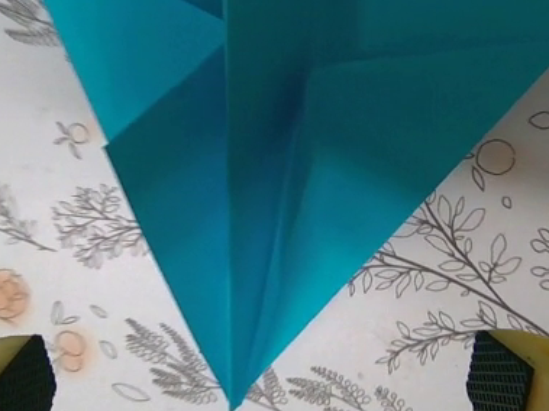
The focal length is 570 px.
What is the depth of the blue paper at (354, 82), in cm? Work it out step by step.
Physical size ~ 10.0 cm
Opposite edges: (92, 106), (548, 65)
Size in pixels = sqrt((548 - 92)**2 + (106 - 65)**2) = 458 px
Depth = focal length * physical size / size in pixels = 570 * 10.0 / 458 = 12.4 cm
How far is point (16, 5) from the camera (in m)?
0.15
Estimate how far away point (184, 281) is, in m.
0.14
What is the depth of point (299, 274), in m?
0.14
